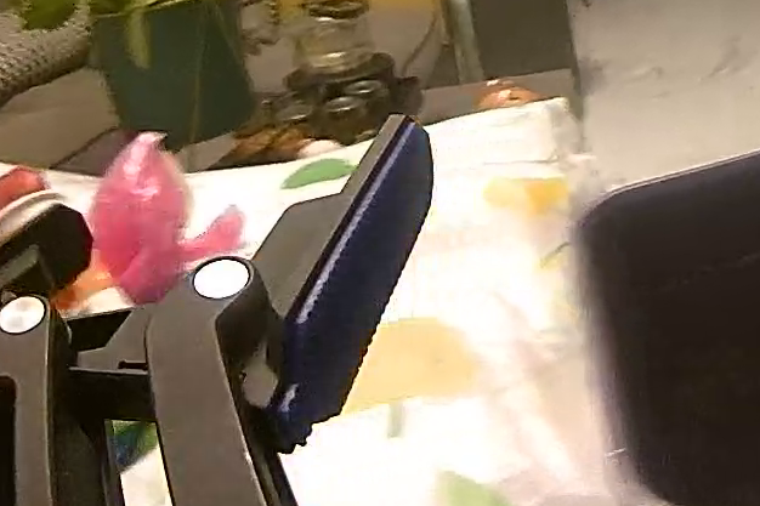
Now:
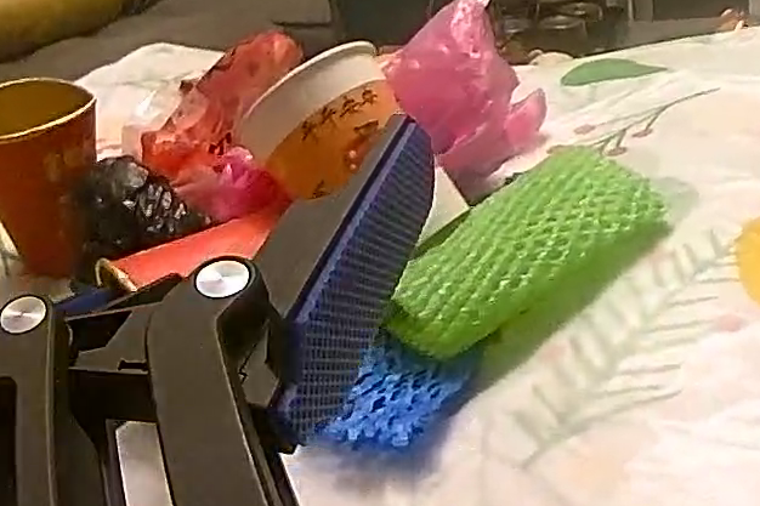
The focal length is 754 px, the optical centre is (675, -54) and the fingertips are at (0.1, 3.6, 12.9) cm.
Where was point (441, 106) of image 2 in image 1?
[120, 235]
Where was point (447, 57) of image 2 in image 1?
[121, 195]
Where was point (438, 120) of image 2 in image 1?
[126, 244]
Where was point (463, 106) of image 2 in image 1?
[132, 236]
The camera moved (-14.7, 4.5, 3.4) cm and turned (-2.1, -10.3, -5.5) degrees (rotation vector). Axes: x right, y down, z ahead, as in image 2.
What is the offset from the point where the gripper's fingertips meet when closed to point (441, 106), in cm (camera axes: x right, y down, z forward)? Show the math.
Same point in image 1: (120, 235)
Lens distortion: too large to triangulate
Depth ≈ 33.1 cm
Right of the camera ≈ -10.8 cm
Down from the camera ≈ 7.4 cm
From the fingertips = (right, down, depth) − fingertips = (-10.8, 7.4, 33.1) − (0.1, 3.6, 12.9) = (-10.9, 3.8, 20.2) cm
Would the fingertips close on that exact spot? no
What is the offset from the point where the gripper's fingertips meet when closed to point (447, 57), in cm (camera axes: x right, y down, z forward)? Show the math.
Same point in image 1: (121, 195)
Lens distortion: too large to triangulate
Depth ≈ 33.7 cm
Right of the camera ≈ -10.6 cm
Down from the camera ≈ 5.2 cm
From the fingertips = (right, down, depth) − fingertips = (-10.6, 5.2, 33.7) − (0.1, 3.6, 12.9) = (-10.7, 1.6, 20.8) cm
Would the fingertips close on that exact spot? no
